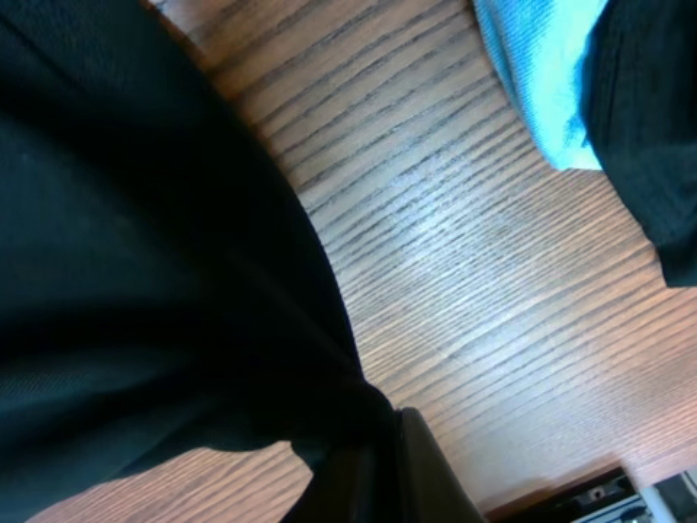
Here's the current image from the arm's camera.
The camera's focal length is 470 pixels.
### The point at [143, 371]: less than 37 cm from camera? Yes or no?
Yes

### what is distance of the point at [645, 371] to the camera
(in cm) No need to be exact.
24 cm

### Based on this photo, what's the distance between the point at [238, 491] and the point at [273, 63], in cm? No need to be exact.
22 cm

